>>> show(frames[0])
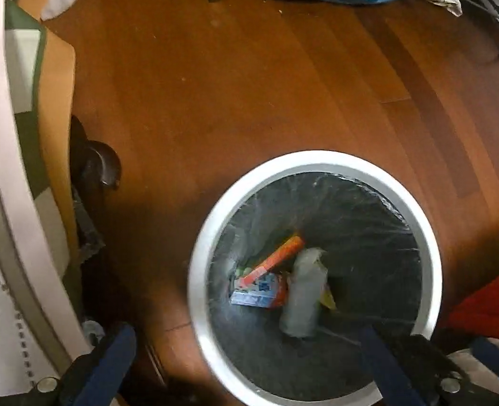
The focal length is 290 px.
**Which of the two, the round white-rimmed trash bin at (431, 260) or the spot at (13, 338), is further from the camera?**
round white-rimmed trash bin at (431, 260)

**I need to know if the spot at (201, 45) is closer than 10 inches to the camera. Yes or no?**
No.

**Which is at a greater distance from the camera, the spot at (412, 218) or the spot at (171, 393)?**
spot at (171, 393)

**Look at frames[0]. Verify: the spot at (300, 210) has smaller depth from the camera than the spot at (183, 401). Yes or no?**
Yes.

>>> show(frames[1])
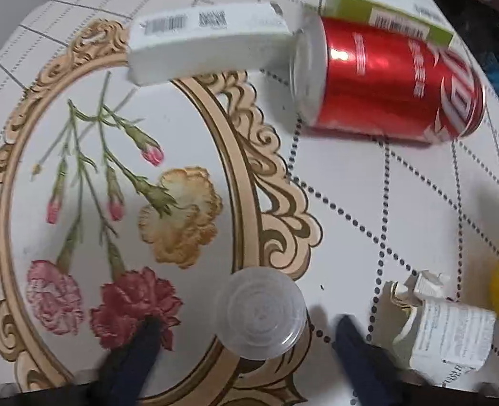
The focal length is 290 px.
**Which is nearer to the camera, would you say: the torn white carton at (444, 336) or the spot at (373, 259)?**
torn white carton at (444, 336)

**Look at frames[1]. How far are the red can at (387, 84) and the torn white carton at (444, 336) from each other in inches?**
4.5

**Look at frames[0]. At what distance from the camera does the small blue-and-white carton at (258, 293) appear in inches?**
16.6

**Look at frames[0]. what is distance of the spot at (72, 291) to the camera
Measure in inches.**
9.4

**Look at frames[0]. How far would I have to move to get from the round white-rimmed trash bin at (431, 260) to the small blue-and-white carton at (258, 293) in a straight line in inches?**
10.1

